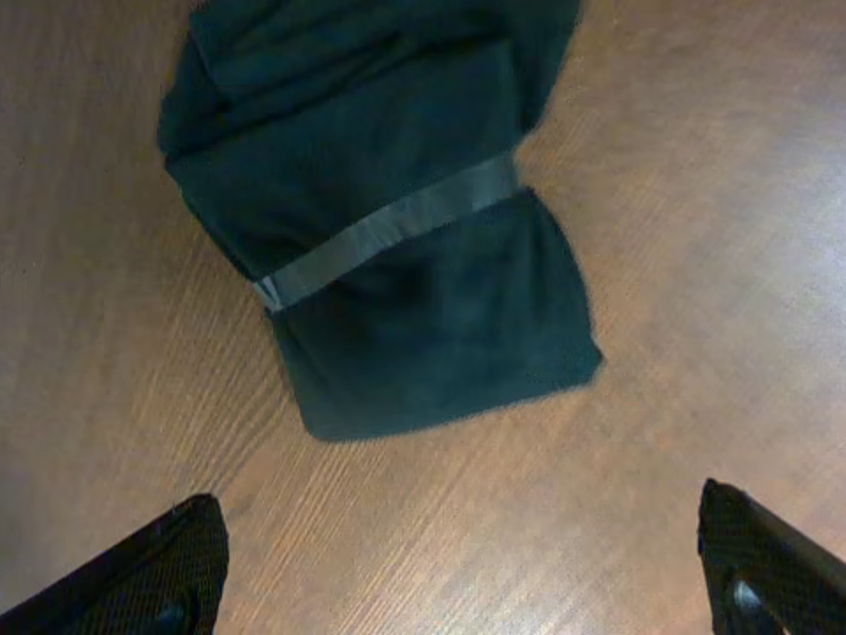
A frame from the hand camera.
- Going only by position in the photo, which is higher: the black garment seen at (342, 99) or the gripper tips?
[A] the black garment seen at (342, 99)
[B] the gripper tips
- A
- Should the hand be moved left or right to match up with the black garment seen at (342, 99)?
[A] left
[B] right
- A
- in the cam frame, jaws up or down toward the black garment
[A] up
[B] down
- A
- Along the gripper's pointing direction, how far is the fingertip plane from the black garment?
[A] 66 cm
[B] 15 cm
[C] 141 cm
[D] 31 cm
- B
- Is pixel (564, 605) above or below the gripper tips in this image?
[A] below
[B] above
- A
